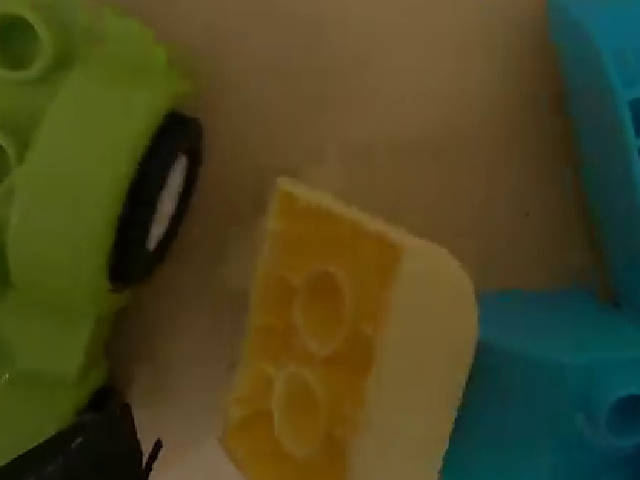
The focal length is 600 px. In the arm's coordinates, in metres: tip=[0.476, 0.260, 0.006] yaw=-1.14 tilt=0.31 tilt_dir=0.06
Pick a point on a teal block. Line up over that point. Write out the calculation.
Teal block: at (556, 423)
Where the gripper would land: (391, 439)
Offset right in the picture ≈ 0.024 m
Offset up in the picture ≈ 0.004 m
Picture right, in the arm's axes = (cos(yaw), sin(yaw)) = (cos(-1.14), sin(-1.14)) = (0.418, -0.909)
Picture up, in the arm's axes = (-sin(yaw), cos(yaw)) = (0.909, 0.418)
Move = offset right * picture right + offset up * picture up = 0.024 * (0.418, -0.909) + 0.004 * (0.909, 0.418) = (0.014, -0.020) m
Target = tip + move = (0.476, 0.260) + (0.014, -0.020) = (0.490, 0.240) m
Length of the move = sqrt(0.014^2 + (-0.020)^2) = 0.024 m
Already lined up (within 0.02 m)? 0.024 >= 0.02, so no
